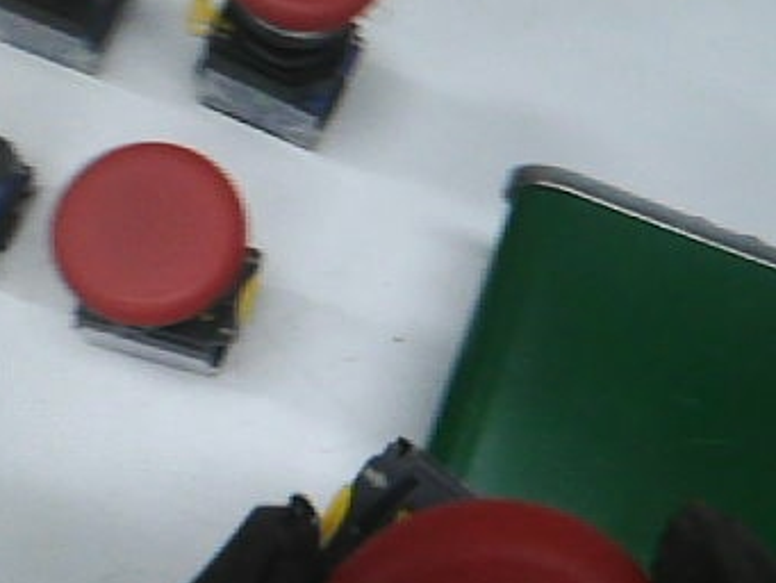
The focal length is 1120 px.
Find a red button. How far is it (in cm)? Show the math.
Pixel: (151, 219)
Opposite edges: (53, 234), (244, 234)
Size in pixels = 244 - 53 = 191 px
Real size ~ 3.7 cm
Distance = focal length * real size / size in pixels = 1120 * 3.7 / 191 = 21.7 cm
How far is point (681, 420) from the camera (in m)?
0.25
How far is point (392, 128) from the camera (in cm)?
32.5
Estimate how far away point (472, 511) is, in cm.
11.0
